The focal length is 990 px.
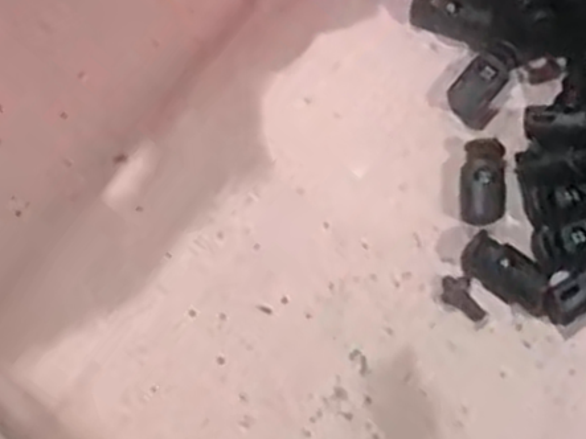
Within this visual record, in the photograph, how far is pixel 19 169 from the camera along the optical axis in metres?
0.328

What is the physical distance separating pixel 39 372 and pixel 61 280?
0.030 m

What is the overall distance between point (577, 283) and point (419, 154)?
65 mm

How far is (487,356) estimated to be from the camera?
1.047ft

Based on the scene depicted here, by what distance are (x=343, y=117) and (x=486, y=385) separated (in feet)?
0.328

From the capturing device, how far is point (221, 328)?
315mm

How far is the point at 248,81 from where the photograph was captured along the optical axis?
0.341 meters

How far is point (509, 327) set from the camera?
0.322 m

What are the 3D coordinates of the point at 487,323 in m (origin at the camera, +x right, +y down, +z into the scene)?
(0.062, 0.033, 0.321)

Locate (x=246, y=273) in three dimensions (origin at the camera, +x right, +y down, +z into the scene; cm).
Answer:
(-1.5, 1.7, 32.0)

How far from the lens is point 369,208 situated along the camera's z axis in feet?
1.083

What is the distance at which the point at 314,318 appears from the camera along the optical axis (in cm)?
31.8

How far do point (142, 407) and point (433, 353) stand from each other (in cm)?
9.4

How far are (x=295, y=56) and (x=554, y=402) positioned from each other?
142 mm

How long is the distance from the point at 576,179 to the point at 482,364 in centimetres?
6.6

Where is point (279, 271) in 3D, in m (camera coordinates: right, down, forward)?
(-0.004, 0.017, 0.321)

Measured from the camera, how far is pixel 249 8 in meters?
0.350

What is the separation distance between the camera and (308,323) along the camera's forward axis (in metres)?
0.317

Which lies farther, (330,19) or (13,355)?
(330,19)

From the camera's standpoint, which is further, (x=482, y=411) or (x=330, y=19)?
(x=330, y=19)
